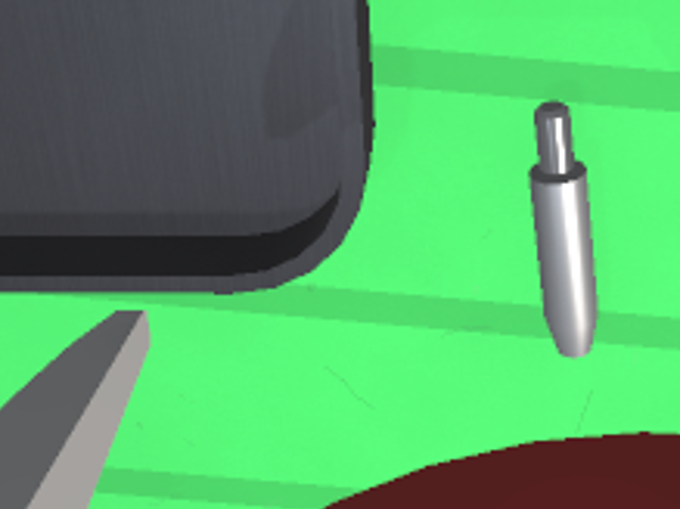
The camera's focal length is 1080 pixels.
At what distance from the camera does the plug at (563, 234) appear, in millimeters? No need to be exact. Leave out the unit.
165

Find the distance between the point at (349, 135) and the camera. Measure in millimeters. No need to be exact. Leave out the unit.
154

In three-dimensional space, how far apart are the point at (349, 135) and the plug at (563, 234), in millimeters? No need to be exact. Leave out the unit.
38

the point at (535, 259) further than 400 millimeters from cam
No

